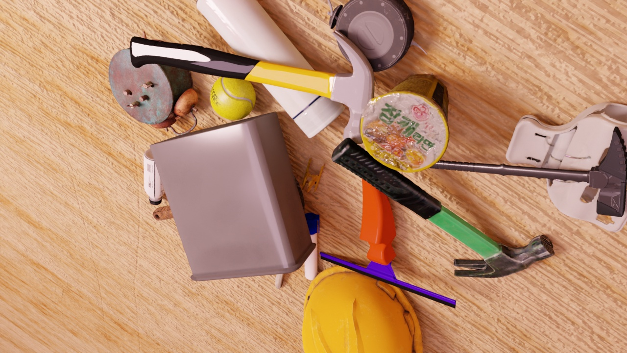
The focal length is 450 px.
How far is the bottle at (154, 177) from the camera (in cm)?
83.3
